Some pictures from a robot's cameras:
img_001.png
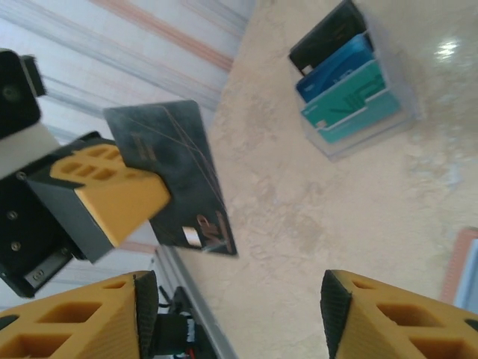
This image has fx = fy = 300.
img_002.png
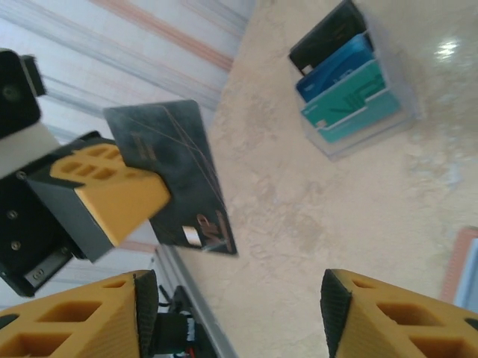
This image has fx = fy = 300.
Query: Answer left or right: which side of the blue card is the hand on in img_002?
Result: left
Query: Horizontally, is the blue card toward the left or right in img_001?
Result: right
